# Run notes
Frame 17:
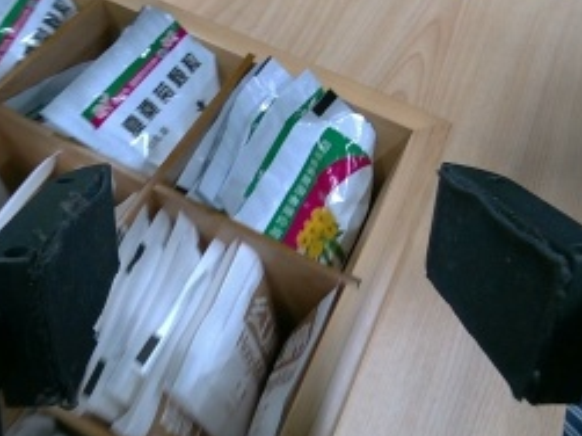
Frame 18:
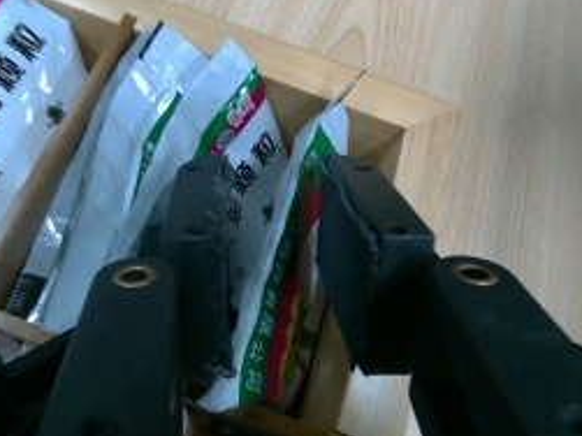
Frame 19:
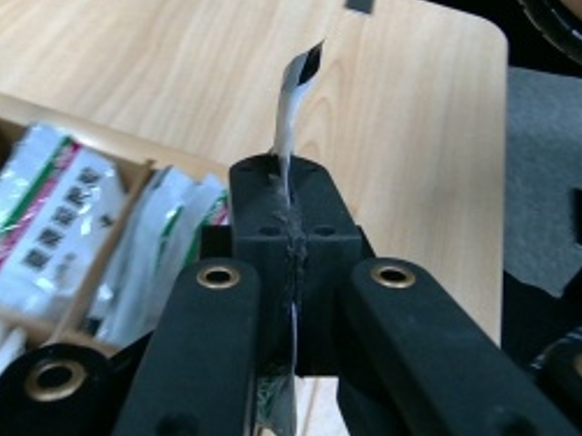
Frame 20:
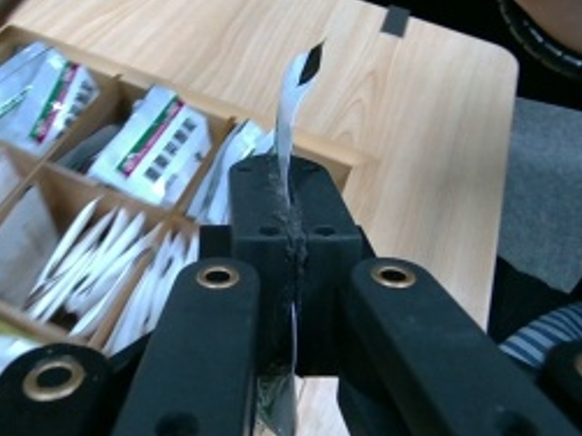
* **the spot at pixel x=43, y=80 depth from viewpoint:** 25.5 centimetres
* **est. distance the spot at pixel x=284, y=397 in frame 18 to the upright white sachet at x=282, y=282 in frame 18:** 2.4 centimetres
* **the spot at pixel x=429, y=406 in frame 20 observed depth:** 5.5 centimetres
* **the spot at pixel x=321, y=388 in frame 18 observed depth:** 10.0 centimetres
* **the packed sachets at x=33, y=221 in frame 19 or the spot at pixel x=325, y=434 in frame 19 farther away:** the spot at pixel x=325, y=434 in frame 19
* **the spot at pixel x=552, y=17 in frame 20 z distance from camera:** 24.4 centimetres
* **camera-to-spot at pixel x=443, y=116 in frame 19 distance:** 34.1 centimetres
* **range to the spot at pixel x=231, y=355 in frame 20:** 6.0 centimetres
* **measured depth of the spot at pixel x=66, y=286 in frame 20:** 20.3 centimetres
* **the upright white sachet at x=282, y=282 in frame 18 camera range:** 9.2 centimetres
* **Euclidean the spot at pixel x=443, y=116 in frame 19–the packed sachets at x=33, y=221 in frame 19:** 26.5 centimetres
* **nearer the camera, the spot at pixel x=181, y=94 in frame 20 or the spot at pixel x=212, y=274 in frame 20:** the spot at pixel x=212, y=274 in frame 20
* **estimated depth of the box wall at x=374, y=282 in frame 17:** 15.4 centimetres
